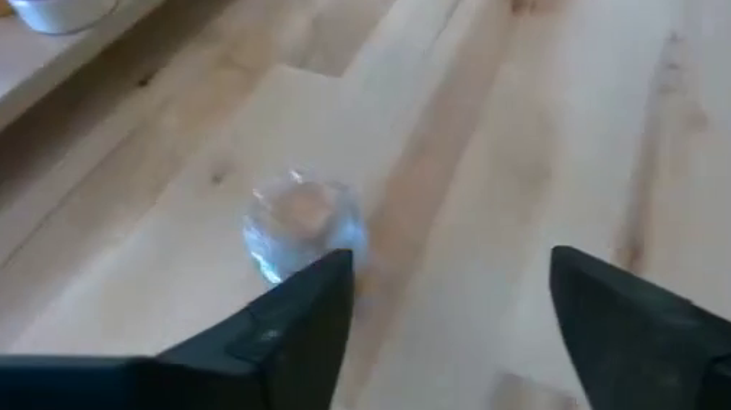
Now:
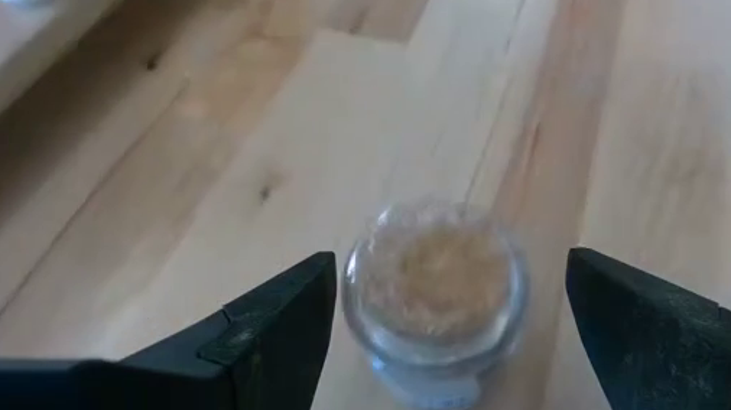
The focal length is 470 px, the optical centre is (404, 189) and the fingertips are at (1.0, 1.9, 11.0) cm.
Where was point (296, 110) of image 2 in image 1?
[250, 121]
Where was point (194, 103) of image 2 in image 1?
[172, 113]
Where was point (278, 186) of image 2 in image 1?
[229, 174]
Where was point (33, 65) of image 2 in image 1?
[54, 77]
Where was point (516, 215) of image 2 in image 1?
[394, 197]
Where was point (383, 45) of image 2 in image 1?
[322, 77]
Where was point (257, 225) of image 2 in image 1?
[209, 202]
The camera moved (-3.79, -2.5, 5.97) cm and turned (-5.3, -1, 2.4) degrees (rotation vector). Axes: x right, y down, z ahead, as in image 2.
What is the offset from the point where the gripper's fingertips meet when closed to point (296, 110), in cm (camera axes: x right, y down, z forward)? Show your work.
In image 1: (250, 121)
Lens distortion: small
With the camera's turn undone = (250, 121) rotated by (5.3, 1, -2.4) degrees = (253, 83)
Shift in x = 253 - 296 = -43 px
Pixels from centre = 253 - 404 = -151 px
Depth = (focal length * move right - pixels from centre * move ahead) / shift = (470 * (-3.79) - (-151) * 5.97) / (-43) = (-1781.3 - (-901.47)) / (-43) = -879.83 / (-43) = 20.5 cm
Right of the camera = (x - centre x) * depth / focal length = (296 - 404) * 20.5 / 470 = -4.7 cm
Down from the camera = (y - centre y) * depth / focal length = (110 - 189) * 20.5 / 470 = -3.4 cm
From the fingertips = (right, down, depth) - fingertips = (-4.7, -3.4, 20.5) - (1.0, 1.9, 11.0) = (-5.7, -5.3, 9.5) cm
Between the fingers? no
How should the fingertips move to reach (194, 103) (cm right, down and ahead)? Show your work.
In image 1: (172, 113)
Lens distortion: small
With the camera's turn undone = (172, 113) rotated by (5.3, 1, -2.4) degrees = (174, 78)
Shift in y = 78 - 103 = -25 px
Pixels from centre = 78 - 189 = -111 px
Depth = (focal length * move down - pixels from centre * move ahead) / shift = (470 * (-2.5) - (-111) * 5.97) / (-25) = (-1175 - (-662.67)) / (-25) = -512.33 / (-25) = 20.5 cm
Right of the camera: about -9.3 cm
Down from the camera: about -3.8 cm
From the fingertips = (right, down, depth) - fingertips = (-9.3, -3.8, 20.5) - (1.0, 1.9, 11.0) = (-10.3, -5.7, 9.5) cm
Between the fingers? no
